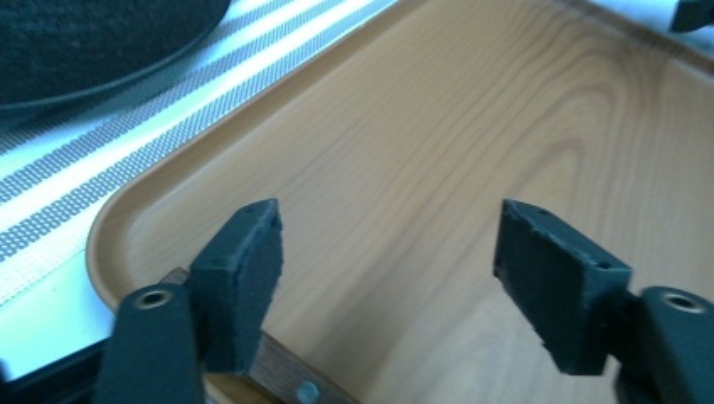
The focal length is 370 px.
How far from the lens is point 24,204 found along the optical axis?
140 mm

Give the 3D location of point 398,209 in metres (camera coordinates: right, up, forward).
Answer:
(0.019, -0.003, 0.166)

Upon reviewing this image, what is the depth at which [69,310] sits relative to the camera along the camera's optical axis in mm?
122

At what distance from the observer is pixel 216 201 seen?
15.2 cm

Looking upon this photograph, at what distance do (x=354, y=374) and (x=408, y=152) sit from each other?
4.23 inches

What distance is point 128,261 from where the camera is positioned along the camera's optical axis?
13.2 centimetres

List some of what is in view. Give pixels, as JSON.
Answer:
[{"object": "metal rivet", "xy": [309, 391]}]

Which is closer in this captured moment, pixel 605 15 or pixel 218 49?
pixel 218 49

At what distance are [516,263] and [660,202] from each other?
166 mm

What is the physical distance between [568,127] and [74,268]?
256 millimetres

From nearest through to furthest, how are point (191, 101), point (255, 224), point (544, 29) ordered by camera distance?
point (255, 224), point (191, 101), point (544, 29)

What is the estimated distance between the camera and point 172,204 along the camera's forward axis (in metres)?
0.148

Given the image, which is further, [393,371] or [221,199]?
[221,199]

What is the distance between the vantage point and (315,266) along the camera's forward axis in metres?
0.144

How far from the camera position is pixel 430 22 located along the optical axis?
0.258 meters

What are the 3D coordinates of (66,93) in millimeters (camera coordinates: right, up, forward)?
(-117, 44, 146)

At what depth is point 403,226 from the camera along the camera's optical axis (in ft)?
0.530

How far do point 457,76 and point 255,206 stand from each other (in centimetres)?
18.2
